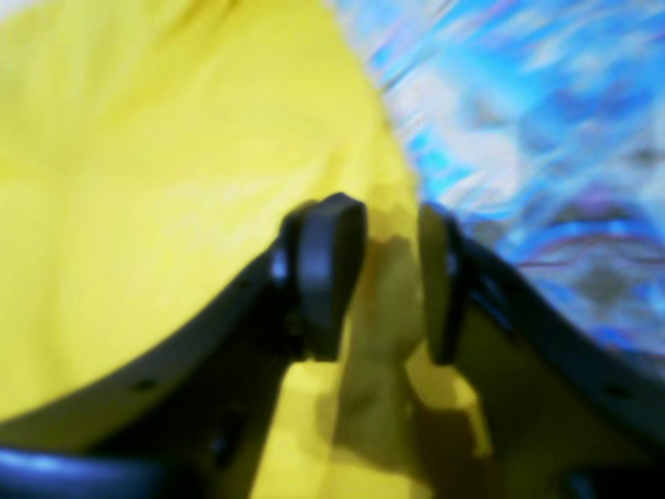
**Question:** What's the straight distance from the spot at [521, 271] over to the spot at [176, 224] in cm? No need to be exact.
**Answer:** 14

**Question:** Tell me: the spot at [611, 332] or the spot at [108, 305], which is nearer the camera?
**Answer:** spot at [611, 332]

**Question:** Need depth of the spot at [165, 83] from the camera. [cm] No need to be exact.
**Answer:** 20

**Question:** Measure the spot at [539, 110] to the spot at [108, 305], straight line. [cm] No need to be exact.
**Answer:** 19

